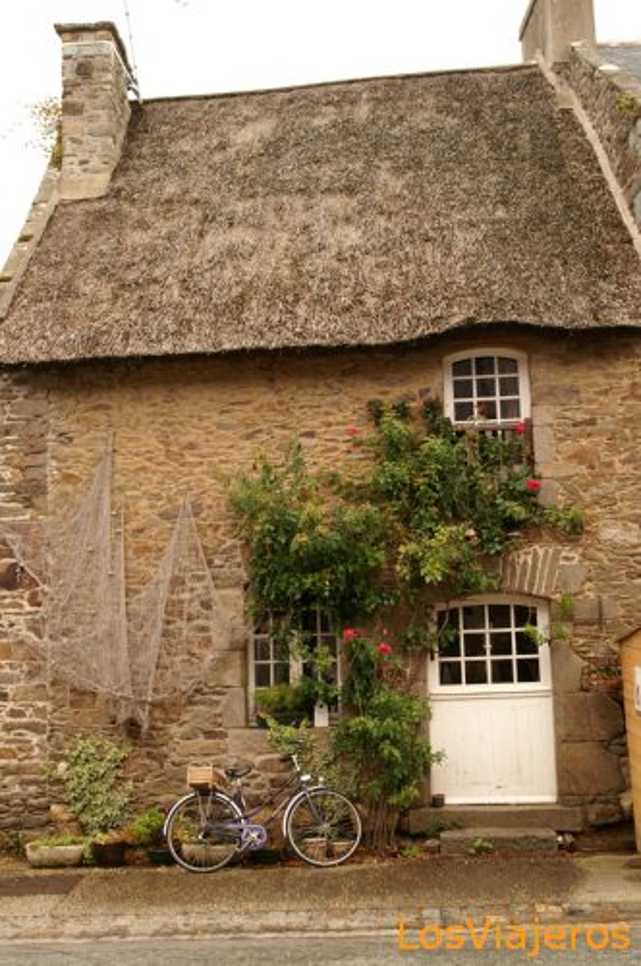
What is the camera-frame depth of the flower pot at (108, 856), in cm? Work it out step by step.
Opposite edges: (91, 851), (126, 851)
Actual size parallel to the image plane ≈ 31.5 cm
Size in the image = 126 - 91 = 35 px
Focal length ≈ 940 px
Distance = focal length * actual size / size in the image = 940 * 31.5 / 35 = 846.0 cm
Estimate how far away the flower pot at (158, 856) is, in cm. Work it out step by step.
Opposite edges: (147, 858), (173, 858)
Actual size parallel to the image plane ≈ 22.8 cm
Size in the image = 173 - 147 = 26 px
Distance = focal length * actual size / size in the image = 940 * 22.8 / 26 = 824.3 cm
